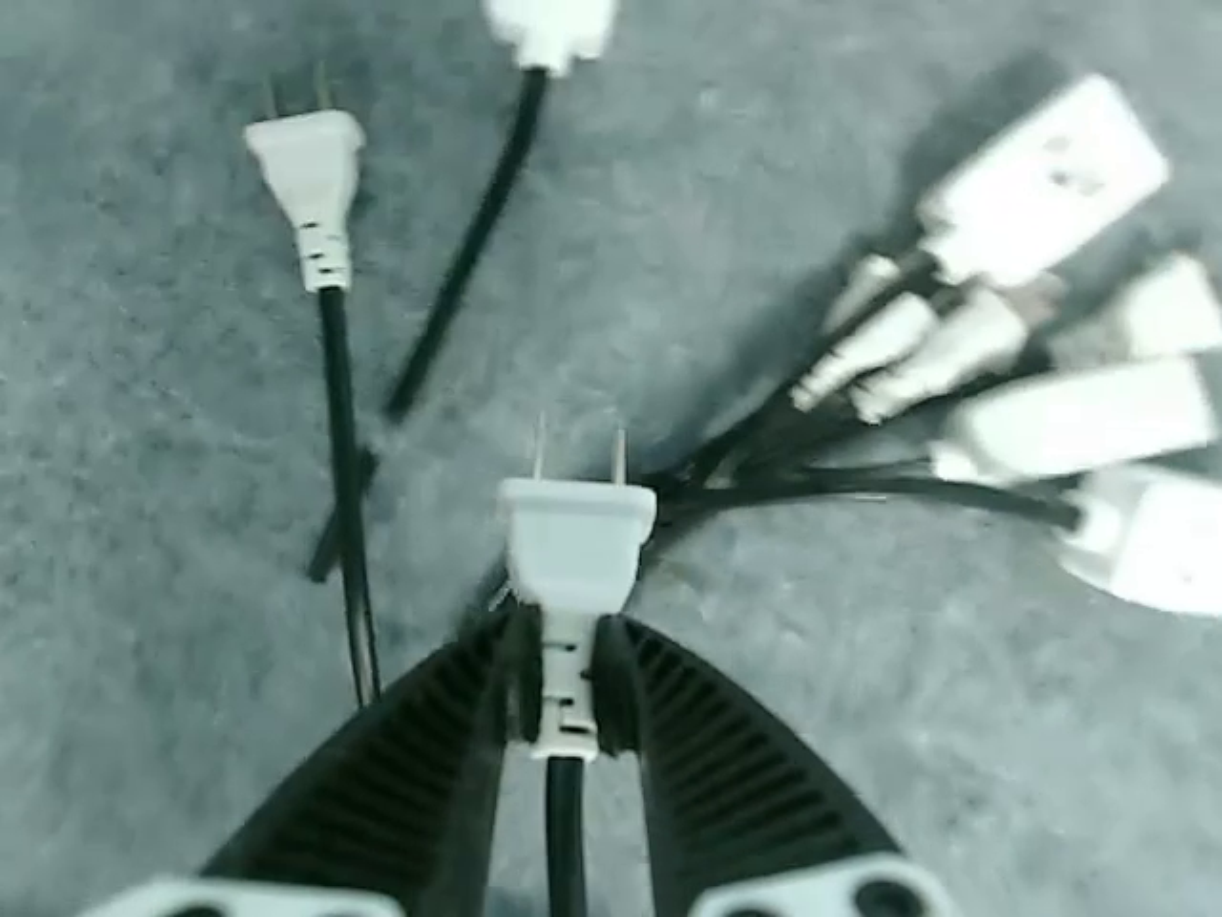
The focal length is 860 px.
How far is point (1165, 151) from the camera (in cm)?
21.6
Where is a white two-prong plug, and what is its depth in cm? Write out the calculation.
Location: (579, 533)
Edges: (578, 482), (578, 757)
Size in the image = 757 - 482 = 275 px
Physical size ≈ 4.0 cm
Distance = focal length · physical size / size in the image = 860 · 4.0 / 275 = 12.5 cm
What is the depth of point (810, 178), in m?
0.211
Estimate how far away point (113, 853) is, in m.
0.207
